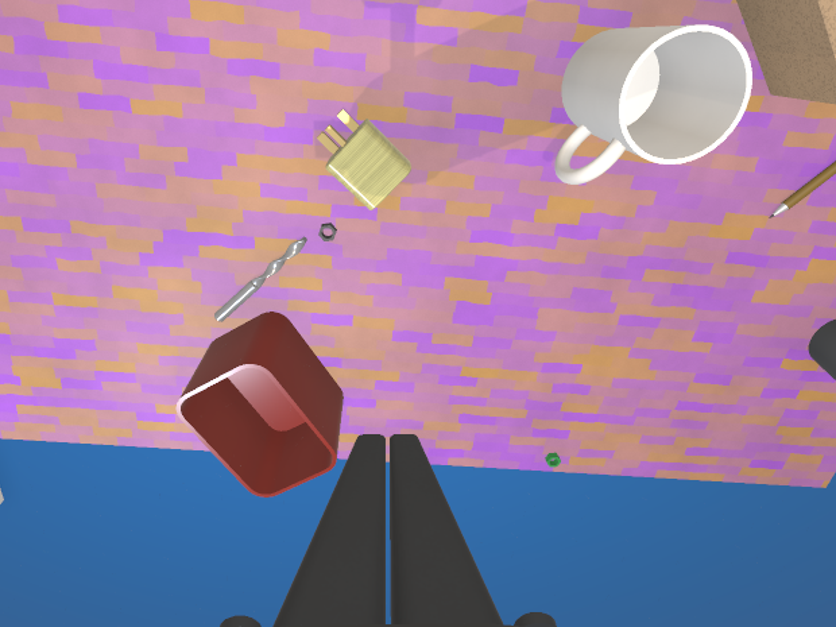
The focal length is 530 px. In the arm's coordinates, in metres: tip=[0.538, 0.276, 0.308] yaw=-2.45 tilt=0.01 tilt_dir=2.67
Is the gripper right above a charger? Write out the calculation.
Charger: at (364, 161)
Going straight down, the gripper lands at: (384, 169)
Offset right in the picture ≈ -0.014 m
Offset up in the picture ≈ 0.006 m
Picture right, in the arm's axes = (cos(yaw), sin(yaw)) = (cos(-2.45), sin(-2.45)) = (-0.770, -0.638)
Picture up, in the arm's axes = (-sin(yaw), cos(yaw)) = (0.638, -0.770)
Move = offset right × picture right + offset up × picture up = -0.014 × (-0.770, -0.638) + 0.006 × (0.638, -0.770) = (0.015, 0.004) m
Goal = tip + move = (0.538, 0.276) + (0.015, 0.004) = (0.553, 0.280) m
Length of the move = √(0.015² + 0.004²) = 0.016 m
Lined up (within 0.02 m)? 0.016 < 0.02, so yes
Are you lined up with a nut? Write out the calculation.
Nut: at (324, 236)
Going straight down, the gripper lands at: (384, 169)
Offset right in the picture ≈ -0.049 m
Offset up in the picture ≈ -0.059 m
Picture right, in the arm's axes = (cos(yaw), sin(yaw)) = (cos(-2.45), sin(-2.45)) = (-0.770, -0.638)
Picture up, in the arm's axes = (-sin(yaw), cos(yaw)) = (0.638, -0.770)
Move = offset right × picture right + offset up × picture up = -0.049 × (-0.770, -0.638) + (-0.059) × (0.638, -0.770) = (0.000, 0.077) m
Goal = tip + move = (0.538, 0.276) + (0.000, 0.077) = (0.538, 0.353) m
Length of the move = √(0.000² + 0.077²) = 0.077 m
Lined up (within 0.02 m)? 0.077 ≥ 0.02, so no
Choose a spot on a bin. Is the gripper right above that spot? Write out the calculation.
Bin: at (259, 410)
Going straight down, the gripper lands at: (384, 169)
Offset right in the picture ≈ -0.122 m
Offset up in the picture ≈ -0.233 m
Picture right, in the arm's axes = (cos(yaw), sin(yaw)) = (cos(-2.45), sin(-2.45)) = (-0.770, -0.638)
Picture up, in the arm's axes = (-sin(yaw), cos(yaw)) = (0.638, -0.770)
Move = offset right × picture right + offset up × picture up = -0.122 × (-0.770, -0.638) + (-0.233) × (0.638, -0.770) = (-0.055, 0.257) m
Goal = tip + move = (0.538, 0.276) + (-0.055, 0.257) = (0.483, 0.533) m
Length of the move = √((-0.055)² + 0.257²) = 0.263 m
Lined up (within 0.02 m)? 0.263 ≥ 0.02, so no
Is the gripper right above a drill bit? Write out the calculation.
Drill bit: at (258, 281)
Going straight down, the gripper lands at: (384, 169)
Offset right in the picture ≈ -0.106 m
Offset up in the picture ≈ -0.097 m
Picture right, in the arm's axes = (cos(yaw), sin(yaw)) = (cos(-2.45), sin(-2.45)) = (-0.770, -0.638)
Picture up, in the arm's axes = (-sin(yaw), cos(yaw)) = (0.638, -0.770)
Move = offset right × picture right + offset up × picture up = -0.106 × (-0.770, -0.638) + (-0.097) × (0.638, -0.770) = (0.020, 0.142) m
Goal = tip + move = (0.538, 0.276) + (0.020, 0.142) = (0.558, 0.418) m
Length of the move = √(0.020² + 0.142²) = 0.143 m
Lined up (within 0.02 m)? 0.143 ≥ 0.02, so no
